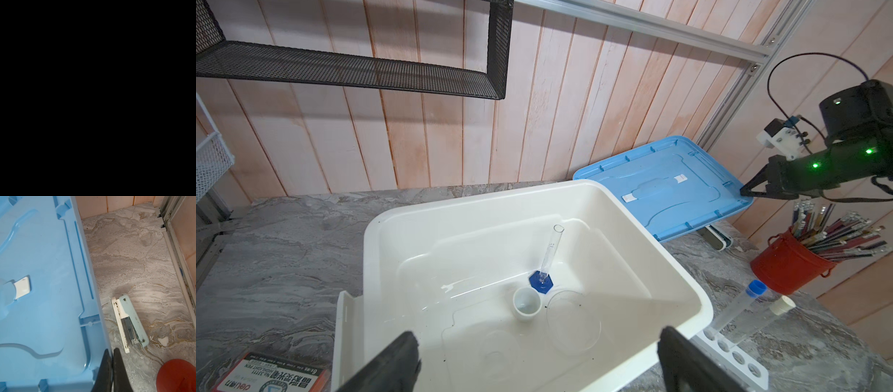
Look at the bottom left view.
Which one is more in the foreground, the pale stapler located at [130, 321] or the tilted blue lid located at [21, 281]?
the tilted blue lid

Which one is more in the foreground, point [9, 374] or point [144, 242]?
point [9, 374]

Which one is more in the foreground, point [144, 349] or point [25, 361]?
point [25, 361]

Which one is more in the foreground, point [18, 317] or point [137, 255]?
point [18, 317]

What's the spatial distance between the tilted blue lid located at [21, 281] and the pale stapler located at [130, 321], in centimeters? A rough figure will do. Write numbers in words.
eighteen centimetres

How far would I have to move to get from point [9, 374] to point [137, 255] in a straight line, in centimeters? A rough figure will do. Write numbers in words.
twenty-eight centimetres

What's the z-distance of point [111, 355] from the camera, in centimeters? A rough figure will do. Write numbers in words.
eight centimetres

